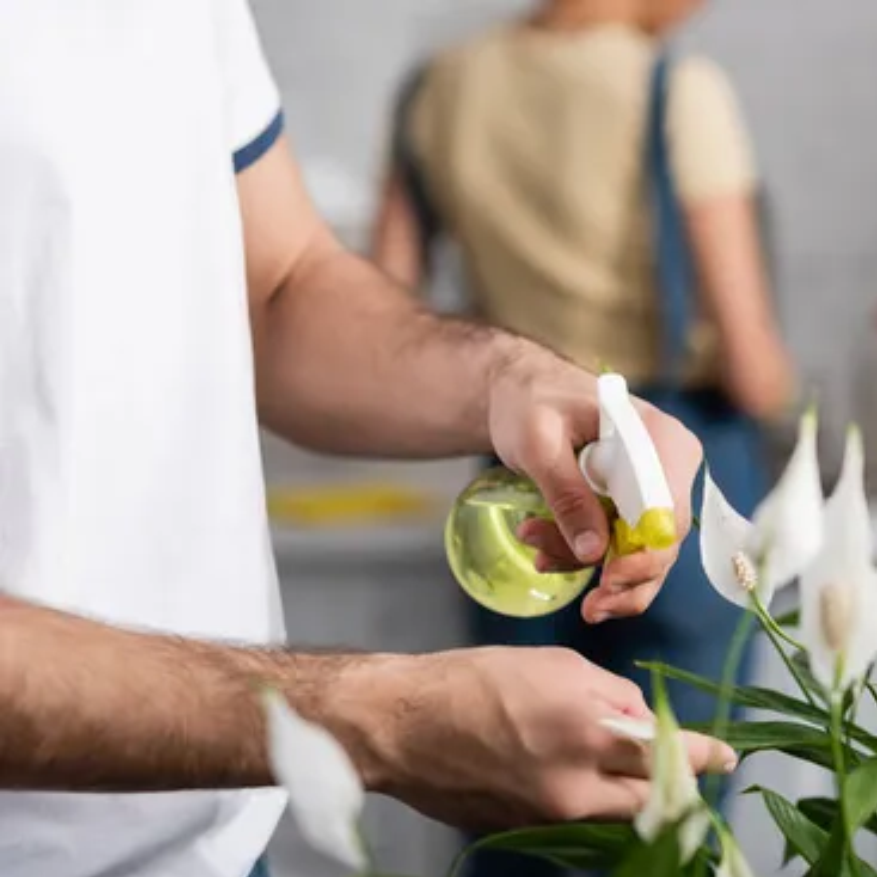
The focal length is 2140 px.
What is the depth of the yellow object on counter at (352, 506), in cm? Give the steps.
Edges: (268, 506), (436, 499)
Actual span ≈ 23.1 cm
Apparent span = √((436 − 268)² + (506 − 499)²) = 168 px
Depth = focal length × actual span / apparent span = 2140 × 23.1 / 168 = 294.2 cm
